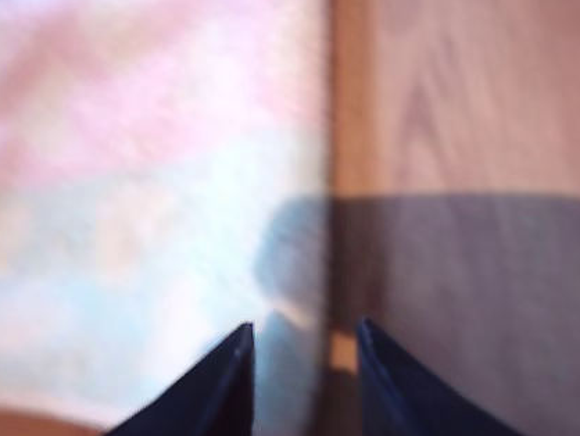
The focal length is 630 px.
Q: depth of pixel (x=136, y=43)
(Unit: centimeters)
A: 22.4 centimeters.
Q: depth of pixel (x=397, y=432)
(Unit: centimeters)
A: 9.8 centimeters.
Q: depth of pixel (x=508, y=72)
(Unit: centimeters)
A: 16.2 centimeters.
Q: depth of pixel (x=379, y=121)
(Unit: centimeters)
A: 17.7 centimeters.
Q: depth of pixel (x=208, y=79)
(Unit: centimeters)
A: 20.4 centimeters.
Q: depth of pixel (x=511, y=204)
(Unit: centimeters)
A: 15.6 centimeters.
